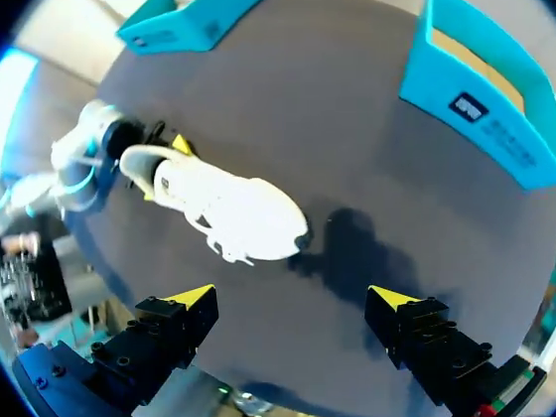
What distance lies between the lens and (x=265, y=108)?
1.056 ft

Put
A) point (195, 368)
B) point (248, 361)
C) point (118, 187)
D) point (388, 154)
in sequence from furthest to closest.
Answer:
1. point (195, 368)
2. point (118, 187)
3. point (248, 361)
4. point (388, 154)

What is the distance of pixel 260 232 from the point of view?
0.794ft

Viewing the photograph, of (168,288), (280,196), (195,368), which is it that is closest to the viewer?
(280,196)

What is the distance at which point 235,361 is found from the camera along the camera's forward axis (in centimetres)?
31.6

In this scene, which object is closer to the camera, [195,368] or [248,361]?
[248,361]

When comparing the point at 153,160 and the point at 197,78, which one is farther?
the point at 197,78

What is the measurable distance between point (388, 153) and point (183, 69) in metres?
0.469

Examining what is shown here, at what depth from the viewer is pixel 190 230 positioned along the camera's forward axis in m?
0.341

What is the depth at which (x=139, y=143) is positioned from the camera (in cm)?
31.3

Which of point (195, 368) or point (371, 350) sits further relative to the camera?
point (195, 368)

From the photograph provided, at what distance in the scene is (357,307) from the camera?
27.8 centimetres

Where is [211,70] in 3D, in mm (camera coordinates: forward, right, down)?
(353, -143, -287)

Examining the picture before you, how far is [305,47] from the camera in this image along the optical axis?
0.313 meters

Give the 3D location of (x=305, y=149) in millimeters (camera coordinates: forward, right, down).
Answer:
(305, 40, -89)

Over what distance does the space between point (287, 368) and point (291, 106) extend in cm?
45.5

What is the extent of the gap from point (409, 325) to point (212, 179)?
239 millimetres

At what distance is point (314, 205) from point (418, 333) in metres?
0.248

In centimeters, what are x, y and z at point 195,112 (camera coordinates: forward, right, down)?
(35.3, -16.3, -18.5)

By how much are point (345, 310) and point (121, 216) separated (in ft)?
1.637

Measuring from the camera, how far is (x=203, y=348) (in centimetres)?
33.2

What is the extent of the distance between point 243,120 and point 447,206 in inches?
14.36

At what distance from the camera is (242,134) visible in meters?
0.328
